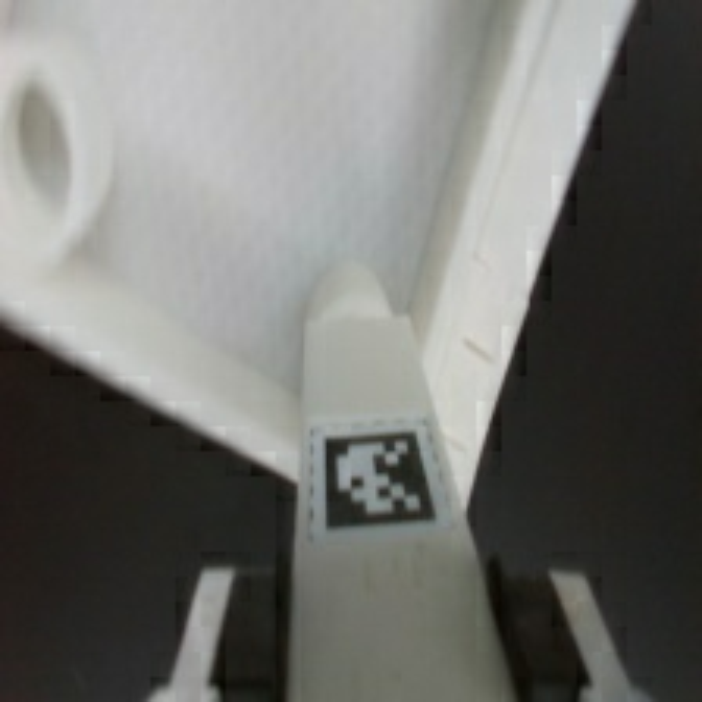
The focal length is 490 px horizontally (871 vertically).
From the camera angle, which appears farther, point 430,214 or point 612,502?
point 612,502

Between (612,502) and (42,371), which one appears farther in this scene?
(612,502)

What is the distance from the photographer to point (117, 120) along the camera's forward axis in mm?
161

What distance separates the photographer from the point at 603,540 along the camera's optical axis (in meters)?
0.22

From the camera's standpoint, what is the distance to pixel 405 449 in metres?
0.09

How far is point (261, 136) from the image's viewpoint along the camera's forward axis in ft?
0.55

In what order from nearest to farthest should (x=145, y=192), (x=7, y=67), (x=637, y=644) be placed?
(x=7, y=67)
(x=145, y=192)
(x=637, y=644)

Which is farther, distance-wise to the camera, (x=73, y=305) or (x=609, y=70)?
(x=609, y=70)

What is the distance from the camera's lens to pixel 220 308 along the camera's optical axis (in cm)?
17.6

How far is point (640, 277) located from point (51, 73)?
0.20 m

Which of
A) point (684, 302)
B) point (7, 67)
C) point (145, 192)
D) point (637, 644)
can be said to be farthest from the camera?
point (637, 644)

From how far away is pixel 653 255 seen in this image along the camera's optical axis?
194 millimetres

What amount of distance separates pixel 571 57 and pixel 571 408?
0.09 meters

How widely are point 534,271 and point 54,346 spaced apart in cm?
16.4

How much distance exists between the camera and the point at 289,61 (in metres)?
0.16

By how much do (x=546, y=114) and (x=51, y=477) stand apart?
0.610ft

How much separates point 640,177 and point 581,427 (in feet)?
0.19

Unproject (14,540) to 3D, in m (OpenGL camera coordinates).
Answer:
(-0.129, -0.041, -0.187)

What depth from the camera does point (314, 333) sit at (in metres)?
0.12

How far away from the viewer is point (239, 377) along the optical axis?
172 mm

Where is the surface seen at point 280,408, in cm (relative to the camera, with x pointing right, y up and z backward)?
(-2.6, -1.2, -17.2)

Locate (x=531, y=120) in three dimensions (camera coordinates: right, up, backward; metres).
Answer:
(0.053, 0.038, -0.150)

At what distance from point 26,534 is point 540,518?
20.4 cm
